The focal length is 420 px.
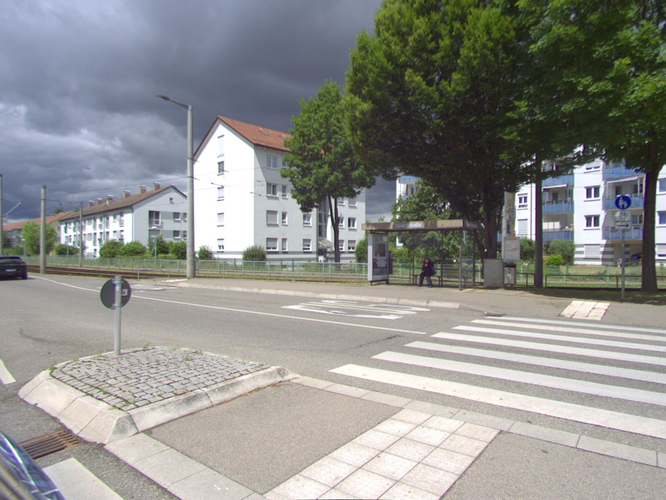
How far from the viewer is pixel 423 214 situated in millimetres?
28659

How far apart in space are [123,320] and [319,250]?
38.1 metres

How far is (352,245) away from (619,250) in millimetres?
27421

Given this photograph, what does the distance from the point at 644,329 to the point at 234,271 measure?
31.8 metres

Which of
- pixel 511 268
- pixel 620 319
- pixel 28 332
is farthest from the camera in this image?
pixel 511 268

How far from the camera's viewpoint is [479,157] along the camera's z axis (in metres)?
14.6

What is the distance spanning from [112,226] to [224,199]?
3352 cm

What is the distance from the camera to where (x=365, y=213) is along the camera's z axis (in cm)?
5227

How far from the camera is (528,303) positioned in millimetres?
11381

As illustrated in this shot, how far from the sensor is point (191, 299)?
47.2 feet

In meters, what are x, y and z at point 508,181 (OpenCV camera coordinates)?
(6.85, -2.62, 16.00)

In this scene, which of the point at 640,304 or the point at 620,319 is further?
the point at 640,304

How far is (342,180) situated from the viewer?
30.4 metres

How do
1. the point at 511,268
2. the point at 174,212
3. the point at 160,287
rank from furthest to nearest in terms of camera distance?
the point at 174,212
the point at 160,287
the point at 511,268

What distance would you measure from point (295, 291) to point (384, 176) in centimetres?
593

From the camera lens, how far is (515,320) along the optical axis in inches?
362

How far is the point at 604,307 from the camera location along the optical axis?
34.9 ft

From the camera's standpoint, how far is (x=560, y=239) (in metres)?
38.0

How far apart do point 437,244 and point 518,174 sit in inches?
563

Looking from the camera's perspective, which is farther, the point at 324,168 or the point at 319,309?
the point at 324,168

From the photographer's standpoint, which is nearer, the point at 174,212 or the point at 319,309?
the point at 319,309

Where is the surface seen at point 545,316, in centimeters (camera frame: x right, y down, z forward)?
(519, 157, 1000)

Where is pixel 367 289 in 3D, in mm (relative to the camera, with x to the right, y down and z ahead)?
(1291, 1426, 15346)
